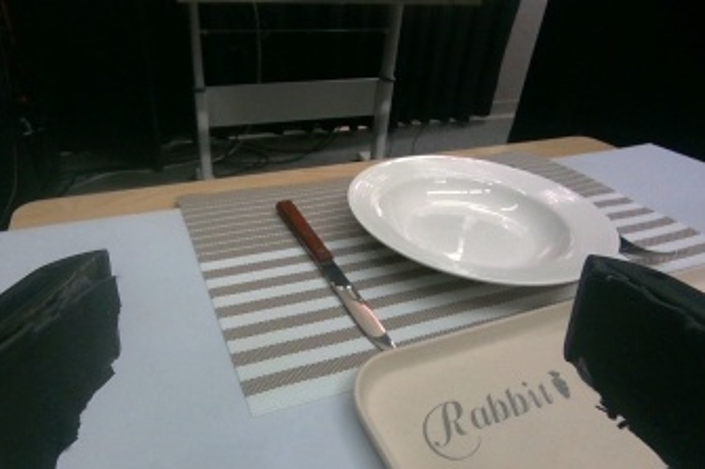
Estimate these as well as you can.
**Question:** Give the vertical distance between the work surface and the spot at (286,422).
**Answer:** 0 mm.

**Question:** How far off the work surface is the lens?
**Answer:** 208 mm.

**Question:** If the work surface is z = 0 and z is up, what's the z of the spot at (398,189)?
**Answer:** 25 mm.

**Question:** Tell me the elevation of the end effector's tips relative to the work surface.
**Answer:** 140 mm.

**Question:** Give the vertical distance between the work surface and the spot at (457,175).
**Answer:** 28 mm.

